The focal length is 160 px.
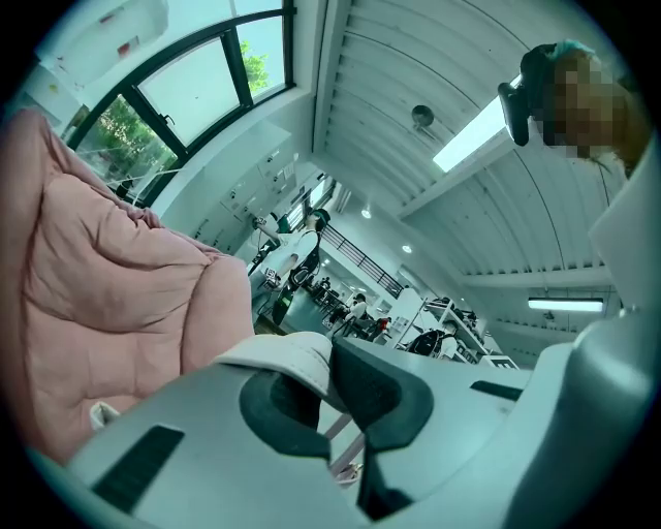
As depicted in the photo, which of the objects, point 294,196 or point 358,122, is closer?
point 358,122

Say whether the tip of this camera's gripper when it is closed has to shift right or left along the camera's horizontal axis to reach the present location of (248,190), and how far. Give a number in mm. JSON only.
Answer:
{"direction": "left", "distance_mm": 784}

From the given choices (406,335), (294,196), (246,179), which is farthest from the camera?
(294,196)

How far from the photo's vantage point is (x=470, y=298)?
279.5cm

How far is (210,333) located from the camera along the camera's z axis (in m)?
0.32

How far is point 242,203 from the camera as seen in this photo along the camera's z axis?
140.7 cm

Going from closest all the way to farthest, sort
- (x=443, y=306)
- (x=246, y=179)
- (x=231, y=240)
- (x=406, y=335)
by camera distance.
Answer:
(x=246, y=179) → (x=231, y=240) → (x=443, y=306) → (x=406, y=335)

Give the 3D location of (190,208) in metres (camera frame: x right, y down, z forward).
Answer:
(-1.206, -0.464, 1.077)

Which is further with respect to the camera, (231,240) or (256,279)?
(231,240)

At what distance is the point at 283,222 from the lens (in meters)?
3.70

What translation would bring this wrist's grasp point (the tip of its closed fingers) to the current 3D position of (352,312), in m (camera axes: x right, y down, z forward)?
(0.595, 1.220, 3.633)

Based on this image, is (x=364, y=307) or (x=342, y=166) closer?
(x=342, y=166)

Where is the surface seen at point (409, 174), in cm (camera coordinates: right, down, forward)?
(120.1, -128.8, 199.8)

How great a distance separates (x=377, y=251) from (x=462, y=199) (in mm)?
2735

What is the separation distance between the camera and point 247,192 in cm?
136.8

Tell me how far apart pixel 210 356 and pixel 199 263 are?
0.24 metres

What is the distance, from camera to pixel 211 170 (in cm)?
112.7

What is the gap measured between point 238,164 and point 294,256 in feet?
3.26

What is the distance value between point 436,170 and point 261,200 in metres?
2.24

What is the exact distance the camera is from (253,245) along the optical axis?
2247mm

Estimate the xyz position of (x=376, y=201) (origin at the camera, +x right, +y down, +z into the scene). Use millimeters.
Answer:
(863, -1060, 2649)

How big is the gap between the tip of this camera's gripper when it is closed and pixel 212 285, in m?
0.41

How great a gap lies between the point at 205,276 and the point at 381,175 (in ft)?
9.19

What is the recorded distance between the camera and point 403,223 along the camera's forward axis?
8.827 feet

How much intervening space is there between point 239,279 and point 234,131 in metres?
1.73

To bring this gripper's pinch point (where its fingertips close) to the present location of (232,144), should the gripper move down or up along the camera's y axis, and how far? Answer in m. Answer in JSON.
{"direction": "up", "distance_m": 1.196}

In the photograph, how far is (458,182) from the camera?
1413 mm
